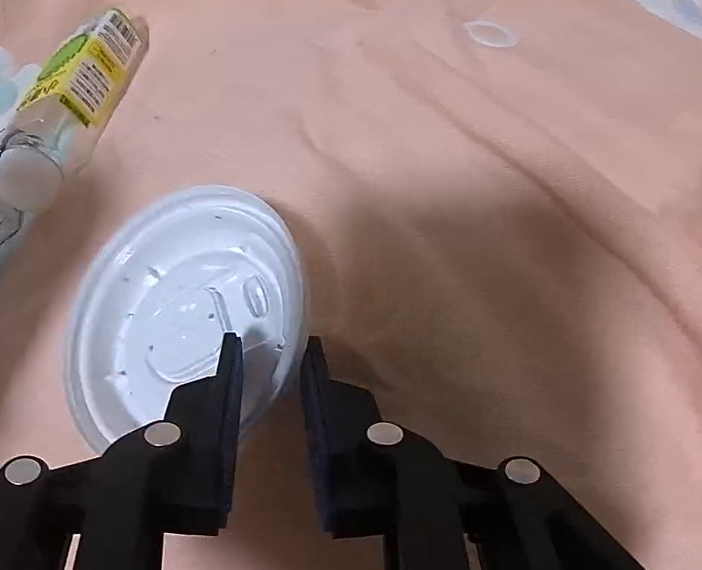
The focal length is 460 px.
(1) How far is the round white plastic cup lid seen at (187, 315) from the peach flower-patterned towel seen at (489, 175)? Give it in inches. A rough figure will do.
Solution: roughly 4 inches
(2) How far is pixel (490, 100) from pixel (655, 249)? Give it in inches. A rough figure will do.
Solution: roughly 3 inches
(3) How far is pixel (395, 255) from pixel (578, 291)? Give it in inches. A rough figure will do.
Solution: roughly 2 inches
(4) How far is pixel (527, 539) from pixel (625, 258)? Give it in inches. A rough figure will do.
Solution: roughly 3 inches
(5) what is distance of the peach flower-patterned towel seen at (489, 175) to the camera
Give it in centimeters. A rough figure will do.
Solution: roughly 14 centimeters
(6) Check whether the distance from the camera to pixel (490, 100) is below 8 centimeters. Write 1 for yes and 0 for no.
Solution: 0
